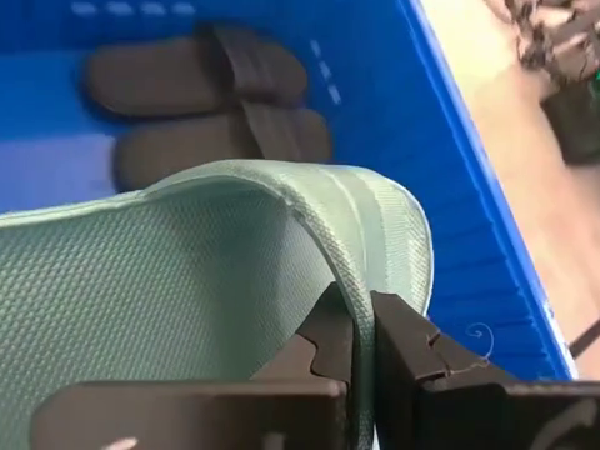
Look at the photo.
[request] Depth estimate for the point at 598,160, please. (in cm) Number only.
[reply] 222.0
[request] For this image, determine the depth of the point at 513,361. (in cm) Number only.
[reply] 38.6
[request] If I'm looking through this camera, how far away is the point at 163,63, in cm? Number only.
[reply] 44.5
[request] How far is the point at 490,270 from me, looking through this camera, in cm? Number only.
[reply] 37.9
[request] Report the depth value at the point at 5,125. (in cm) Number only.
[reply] 38.5
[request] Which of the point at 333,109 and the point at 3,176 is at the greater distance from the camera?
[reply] point at 333,109
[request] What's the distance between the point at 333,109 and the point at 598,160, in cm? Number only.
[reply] 239.2
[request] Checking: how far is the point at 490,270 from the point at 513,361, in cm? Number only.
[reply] 9.5
